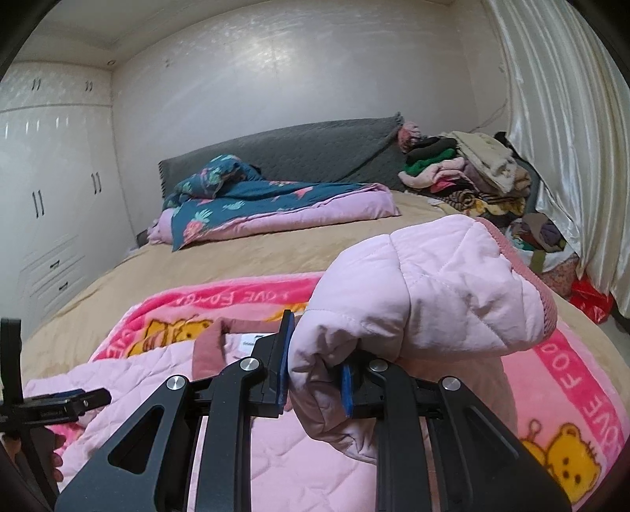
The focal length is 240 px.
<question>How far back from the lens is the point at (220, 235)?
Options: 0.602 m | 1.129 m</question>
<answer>1.129 m</answer>
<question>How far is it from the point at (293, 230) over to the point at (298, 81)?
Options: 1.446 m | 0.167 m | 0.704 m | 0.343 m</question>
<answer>1.446 m</answer>
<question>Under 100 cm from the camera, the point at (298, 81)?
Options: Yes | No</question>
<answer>No</answer>
